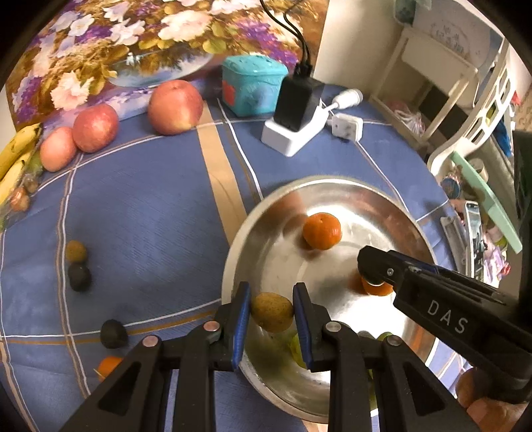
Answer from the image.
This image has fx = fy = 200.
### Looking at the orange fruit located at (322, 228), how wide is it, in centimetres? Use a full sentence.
From the image, the width of the orange fruit located at (322, 228) is estimated at 3.5 cm.

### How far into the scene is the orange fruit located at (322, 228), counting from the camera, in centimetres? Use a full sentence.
The range from the camera to the orange fruit located at (322, 228) is 17.3 cm.

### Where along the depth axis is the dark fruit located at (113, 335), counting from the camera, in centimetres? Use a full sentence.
The dark fruit located at (113, 335) is at a depth of 11.2 cm.

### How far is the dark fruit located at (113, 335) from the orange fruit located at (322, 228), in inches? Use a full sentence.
A straight line from the dark fruit located at (113, 335) to the orange fruit located at (322, 228) would be 7.9 in long.

